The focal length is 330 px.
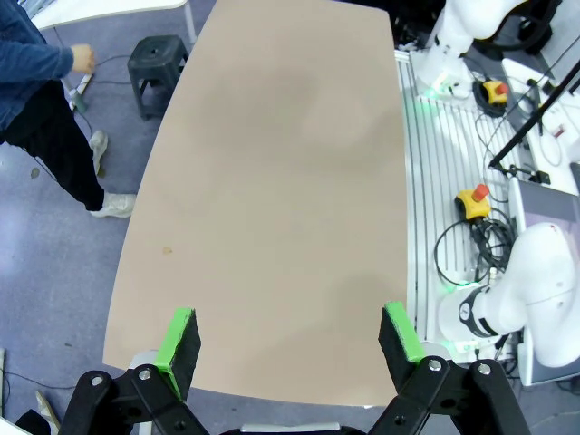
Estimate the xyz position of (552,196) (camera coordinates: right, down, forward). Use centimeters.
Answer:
(87.6, -9.0, 83.9)

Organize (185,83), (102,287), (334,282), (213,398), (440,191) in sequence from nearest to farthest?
1. (334,282)
2. (185,83)
3. (440,191)
4. (213,398)
5. (102,287)

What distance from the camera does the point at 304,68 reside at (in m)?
0.83

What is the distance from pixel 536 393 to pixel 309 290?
5.682 feet

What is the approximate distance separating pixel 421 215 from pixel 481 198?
0.18 metres

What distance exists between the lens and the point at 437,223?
0.85 metres

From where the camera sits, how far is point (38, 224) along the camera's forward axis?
154.0 centimetres

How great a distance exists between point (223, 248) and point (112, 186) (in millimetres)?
1335

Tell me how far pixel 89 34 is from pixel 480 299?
3.09 m

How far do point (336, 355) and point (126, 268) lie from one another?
458 millimetres

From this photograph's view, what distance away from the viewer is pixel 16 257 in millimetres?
1461

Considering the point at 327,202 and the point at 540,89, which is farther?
the point at 540,89

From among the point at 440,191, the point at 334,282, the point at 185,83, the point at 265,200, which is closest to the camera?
the point at 334,282

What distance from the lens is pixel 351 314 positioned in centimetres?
61.7

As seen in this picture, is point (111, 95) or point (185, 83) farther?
point (111, 95)

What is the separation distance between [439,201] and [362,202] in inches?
12.69

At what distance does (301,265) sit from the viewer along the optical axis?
25.45 inches

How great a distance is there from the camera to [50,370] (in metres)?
1.28

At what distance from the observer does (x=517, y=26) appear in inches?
99.87

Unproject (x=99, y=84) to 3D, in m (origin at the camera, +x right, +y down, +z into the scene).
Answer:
(-1.325, -0.970, 1.889)

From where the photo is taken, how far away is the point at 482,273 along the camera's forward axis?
2.547 feet

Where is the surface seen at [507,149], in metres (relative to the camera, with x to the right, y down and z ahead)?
(0.623, -0.209, 0.773)

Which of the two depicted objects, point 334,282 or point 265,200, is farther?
point 265,200
